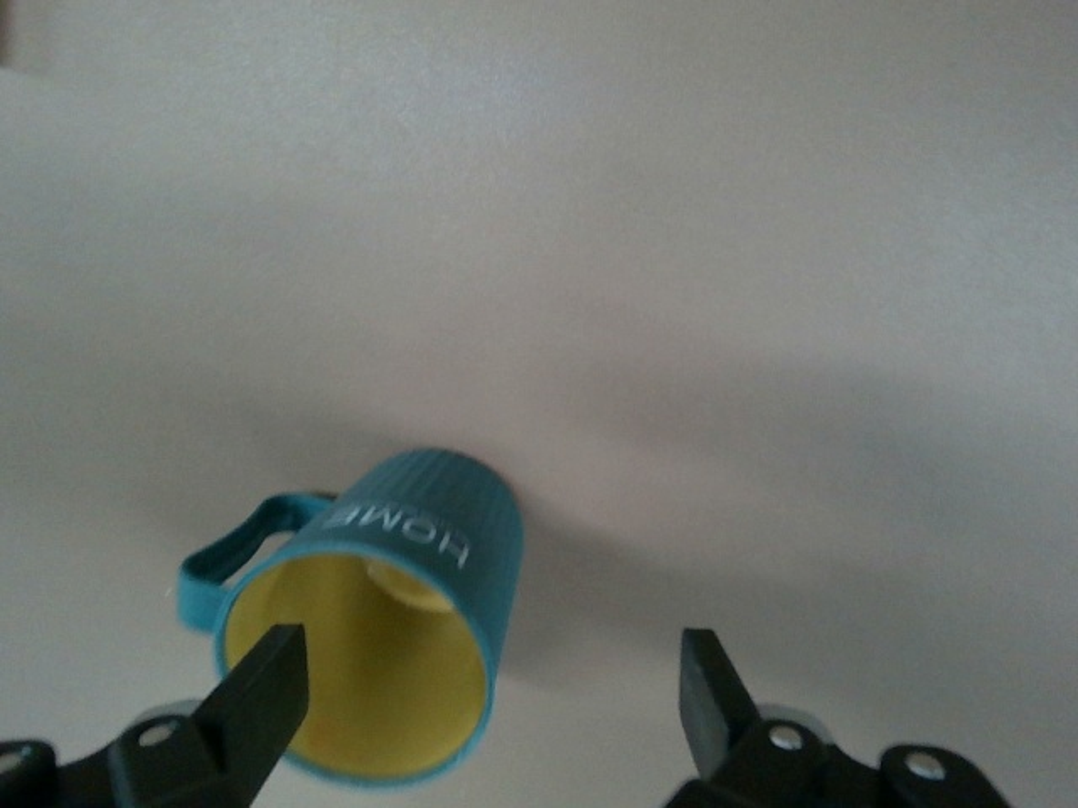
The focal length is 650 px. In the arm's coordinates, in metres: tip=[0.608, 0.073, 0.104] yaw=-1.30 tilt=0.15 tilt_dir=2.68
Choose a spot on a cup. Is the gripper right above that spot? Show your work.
Cup: pixel (361, 598)
Going straight down, the gripper lands at: (540, 490)
Error right in the picture ≈ -0.075 m
Error up in the picture ≈ -0.042 m
Picture right, in the arm's axes = (cos(yaw), sin(yaw)) = (cos(-1.30), sin(-1.30)) = (0.267, -0.964)
Picture up, in the arm's axes = (-sin(yaw), cos(yaw)) = (0.964, 0.267)
Move = error right * picture right + error up * picture up = -0.075 * (0.267, -0.964) + (-0.042) * (0.964, 0.267) = (-0.061, 0.061) m
New position = tip + move = (0.608, 0.073) + (-0.061, 0.061) = (0.547, 0.134) m
Length of the move = sqrt((-0.061)^2 + 0.061^2) = 0.086 m
Lined up (within 0.02 m)? 0.086 >= 0.02, so no
